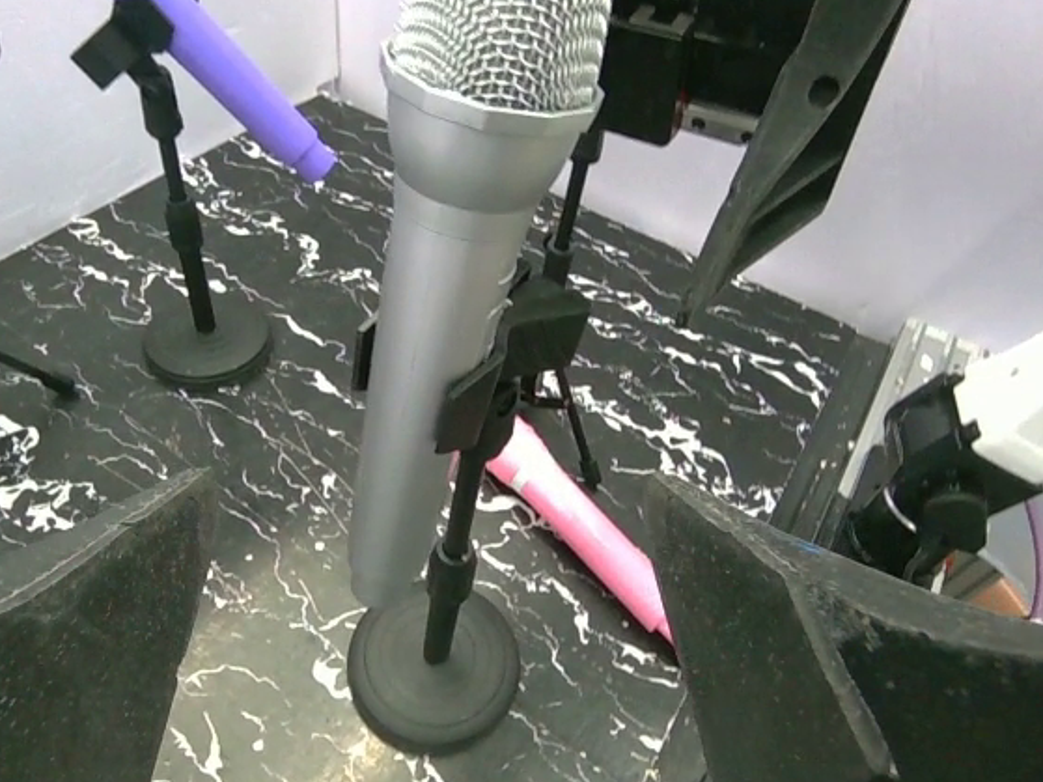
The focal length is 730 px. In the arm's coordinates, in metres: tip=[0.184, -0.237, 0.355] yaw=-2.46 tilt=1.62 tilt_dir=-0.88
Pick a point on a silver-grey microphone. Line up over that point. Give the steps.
Silver-grey microphone: pixel (493, 56)
Going straight down, the gripper lands: below the image
Offset right in the image: about 0.007 m
Offset up in the image: about 0.060 m
Image right, in the arm's axes = (cos(yaw), sin(yaw)) = (cos(-2.46), sin(-2.46)) = (-0.777, -0.630)
Image up, in the arm's axes = (-sin(yaw), cos(yaw)) = (0.630, -0.777)
Move = offset right * image right + offset up * image up = 0.007 * (-0.777, -0.630) + 0.060 * (0.630, -0.777) = (0.032, -0.051) m
Target = tip + move = (0.184, -0.237) + (0.032, -0.051) = (0.216, -0.288) m
Distance to move = sqrt(0.032^2 + (-0.051)^2) = 0.060 m
Lined up to begin with (within 0.02 m)? 0.060 >= 0.02, so no
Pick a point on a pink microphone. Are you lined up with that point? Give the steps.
Pink microphone: pixel (525, 467)
Going straight down, the gripper lands: below the image
Offset right in the image: about 0.089 m
Offset up in the image: about 0.240 m
Image right, in the arm's axes = (cos(yaw), sin(yaw)) = (cos(-2.46), sin(-2.46)) = (-0.777, -0.630)
Image up, in the arm's axes = (-sin(yaw), cos(yaw)) = (0.630, -0.777)
Move = offset right * image right + offset up * image up = 0.089 * (-0.777, -0.630) + 0.240 * (0.630, -0.777) = (0.082, -0.243) m
Target = tip + move = (0.184, -0.237) + (0.082, -0.243) = (0.266, -0.480) m
Distance to move = sqrt(0.082^2 + (-0.243)^2) = 0.256 m
Lined up (within 0.02 m)? 0.256 >= 0.02, so no
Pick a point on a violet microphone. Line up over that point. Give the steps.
Violet microphone: pixel (198, 56)
Going straight down, the gripper lands: below the image
Offset right in the image: about -0.140 m
Offset up in the image: about 0.359 m
Image right, in the arm's axes = (cos(yaw), sin(yaw)) = (cos(-2.46), sin(-2.46)) = (-0.777, -0.630)
Image up, in the arm's axes = (-sin(yaw), cos(yaw)) = (0.630, -0.777)
Move = offset right * image right + offset up * image up = -0.140 * (-0.777, -0.630) + 0.359 * (0.630, -0.777) = (0.335, -0.191) m
Target = tip + move = (0.184, -0.237) + (0.335, -0.191) = (0.519, -0.428) m
Distance to move = sqrt(0.335^2 + (-0.191)^2) = 0.386 m
Lined up to begin with (within 0.02 m)? 0.386 >= 0.02, so no
